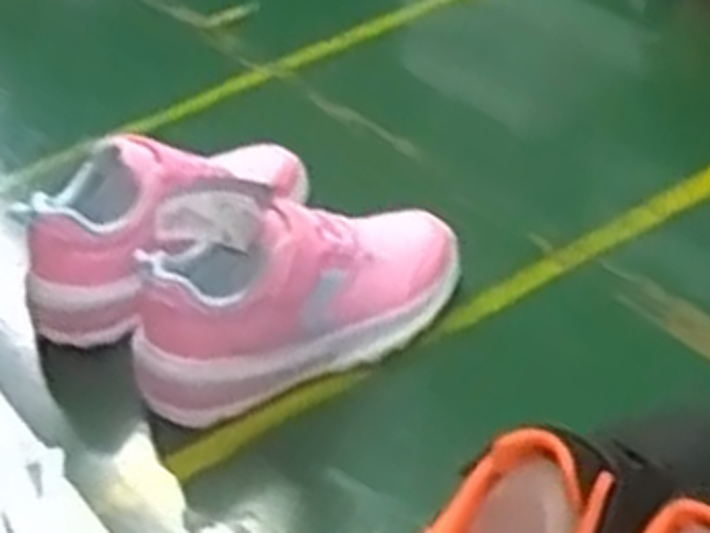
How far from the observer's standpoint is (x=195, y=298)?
841 mm

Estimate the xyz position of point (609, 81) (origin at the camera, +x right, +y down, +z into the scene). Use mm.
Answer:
(233, -169, 1384)

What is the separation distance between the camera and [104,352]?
0.94 meters

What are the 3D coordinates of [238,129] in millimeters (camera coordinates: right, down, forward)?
(-83, -97, 1068)

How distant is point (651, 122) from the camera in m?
1.33

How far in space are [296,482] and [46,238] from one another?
0.21 metres

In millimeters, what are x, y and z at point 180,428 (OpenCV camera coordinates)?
(-100, 92, 870)

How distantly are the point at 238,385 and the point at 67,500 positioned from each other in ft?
0.70

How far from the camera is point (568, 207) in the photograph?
1.22 metres

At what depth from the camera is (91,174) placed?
0.95 m

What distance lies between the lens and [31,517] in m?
0.64

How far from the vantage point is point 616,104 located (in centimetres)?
136.1

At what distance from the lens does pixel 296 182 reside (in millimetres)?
1017

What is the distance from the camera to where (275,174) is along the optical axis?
1000mm
